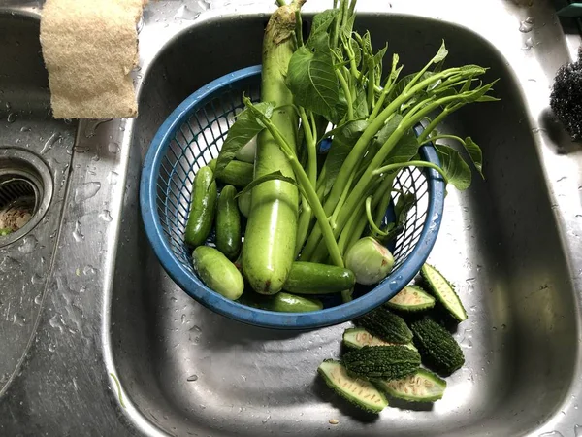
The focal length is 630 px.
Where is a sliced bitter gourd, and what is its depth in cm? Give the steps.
Position in the image: (415, 386)
Edge pixels: (377, 386), (445, 386)
Span in the image = 445 - 377 = 68 px
Actual span ≈ 7.3 cm
Depth = focal length * actual span / span in the image = 630 * 7.3 / 68 = 67.6 cm
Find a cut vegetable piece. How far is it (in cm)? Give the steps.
Position in the image: (366, 339)
Edge pixels: (343, 336), (415, 347)
Span in the image = sqrt((415 - 343)^2 + (347 - 336)^2) = 73 px
Actual span ≈ 8.0 cm
Depth = focal length * actual span / span in the image = 630 * 8.0 / 73 = 69.0 cm
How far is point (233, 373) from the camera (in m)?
0.723
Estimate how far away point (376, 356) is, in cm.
65.5
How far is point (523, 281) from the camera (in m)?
0.726
